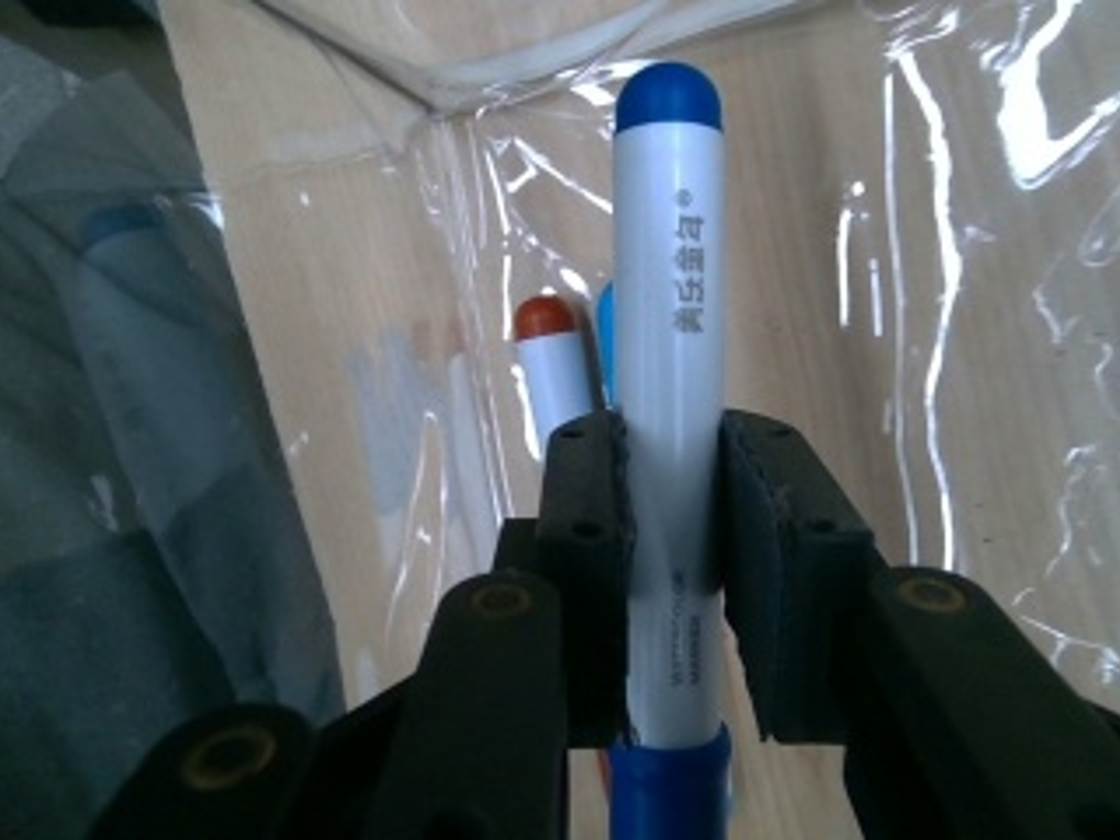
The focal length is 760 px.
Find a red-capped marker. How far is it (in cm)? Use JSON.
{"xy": [547, 334], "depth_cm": 17.8}
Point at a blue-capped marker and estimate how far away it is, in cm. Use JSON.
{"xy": [670, 131], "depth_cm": 10.0}
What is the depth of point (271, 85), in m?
0.196
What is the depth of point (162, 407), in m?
0.235
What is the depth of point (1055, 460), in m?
0.172
